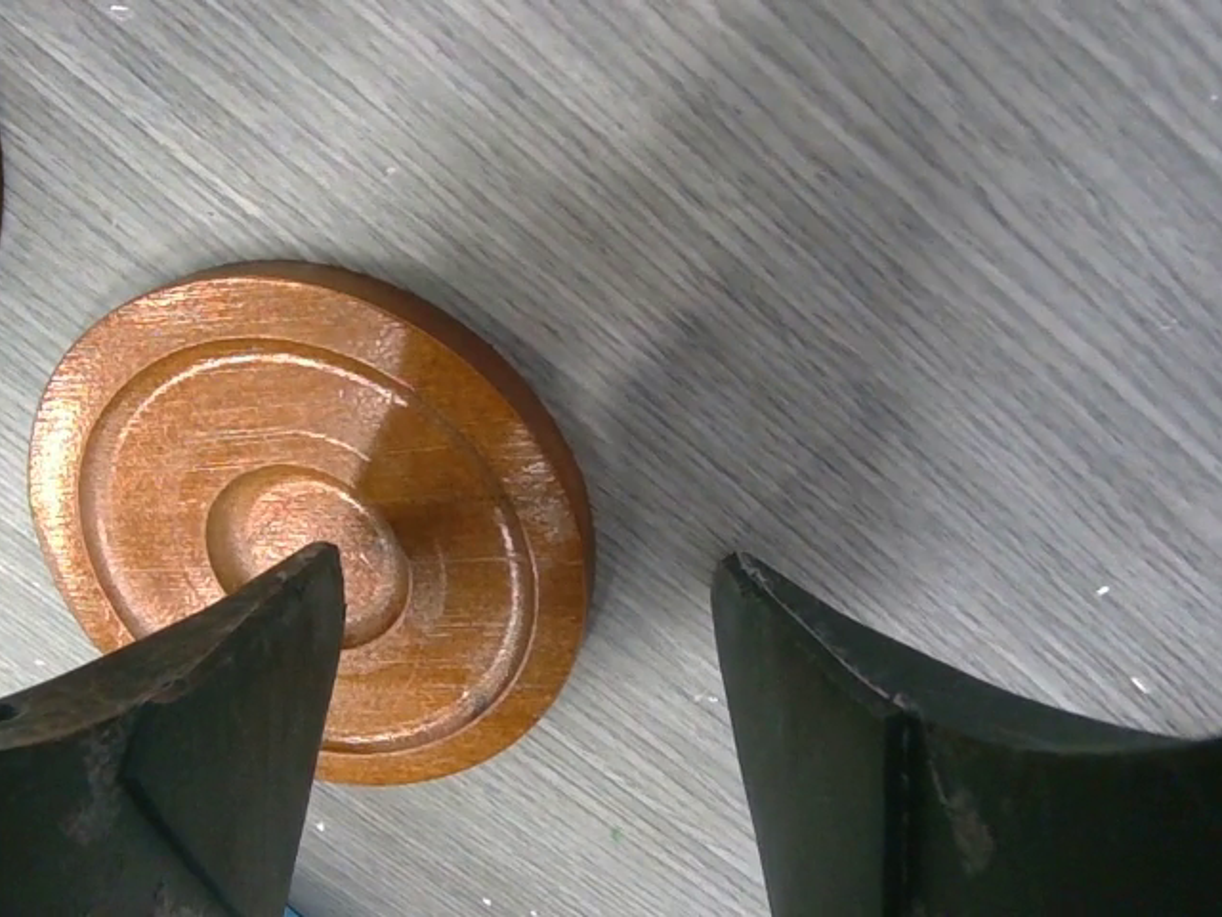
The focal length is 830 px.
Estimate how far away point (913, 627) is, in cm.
14.8
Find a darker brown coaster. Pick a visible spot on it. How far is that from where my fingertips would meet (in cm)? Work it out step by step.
Where the fingertips would meet: pixel (525, 569), depth ≈ 14.9 cm
Darker brown coaster: pixel (285, 411), depth ≈ 14.2 cm
Ahead = object depth − fingertip depth = 14.2 − 14.9 = -0.7 cm
Right of the fingertips ≈ -4.1 cm
Down from the fingertips ≈ -2.8 cm
Straight-line distance = √(ahead² + right² + down²) = √((-0.7)² + (-4.1)² + (-2.8)²) = 5.0 cm
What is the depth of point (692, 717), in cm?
16.6
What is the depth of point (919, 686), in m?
0.083
